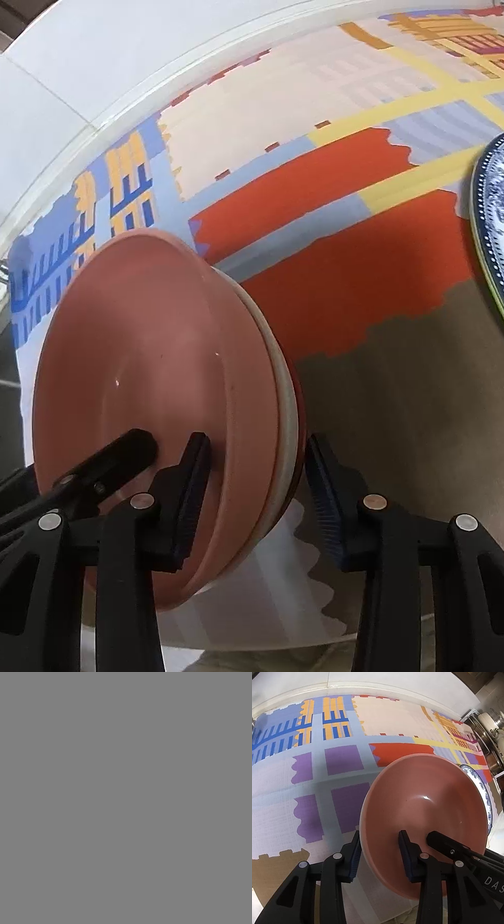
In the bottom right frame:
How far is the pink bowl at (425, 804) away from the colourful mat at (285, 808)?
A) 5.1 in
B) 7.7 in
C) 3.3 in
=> B
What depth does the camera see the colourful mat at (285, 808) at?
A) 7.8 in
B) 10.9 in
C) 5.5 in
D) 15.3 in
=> C
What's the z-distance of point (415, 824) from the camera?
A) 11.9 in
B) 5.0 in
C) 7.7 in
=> B
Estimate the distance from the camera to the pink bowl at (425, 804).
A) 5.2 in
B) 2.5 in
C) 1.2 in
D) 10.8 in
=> A
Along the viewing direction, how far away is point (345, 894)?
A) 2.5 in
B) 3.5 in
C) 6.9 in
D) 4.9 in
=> D
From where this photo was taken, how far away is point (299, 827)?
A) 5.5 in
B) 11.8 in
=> A
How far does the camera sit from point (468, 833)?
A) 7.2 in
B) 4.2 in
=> B
